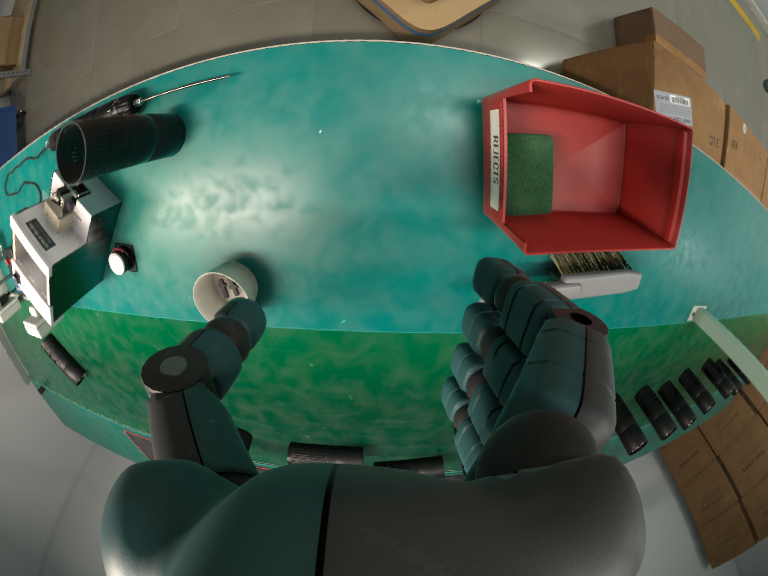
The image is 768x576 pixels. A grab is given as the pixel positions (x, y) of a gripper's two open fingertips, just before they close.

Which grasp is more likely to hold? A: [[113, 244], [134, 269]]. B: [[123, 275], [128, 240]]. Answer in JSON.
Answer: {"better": "B", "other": "blocked"}

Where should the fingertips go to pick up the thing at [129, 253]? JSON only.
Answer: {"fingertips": [[123, 278], [127, 235]]}

